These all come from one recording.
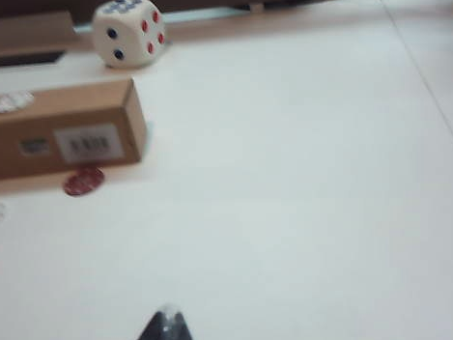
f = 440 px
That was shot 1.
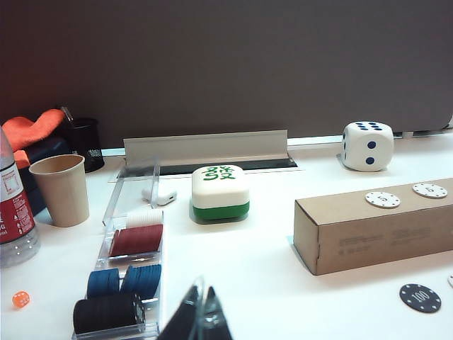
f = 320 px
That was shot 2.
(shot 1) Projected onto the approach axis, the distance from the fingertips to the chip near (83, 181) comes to 10.9 inches.
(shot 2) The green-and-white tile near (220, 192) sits 18.3 inches from the camera.
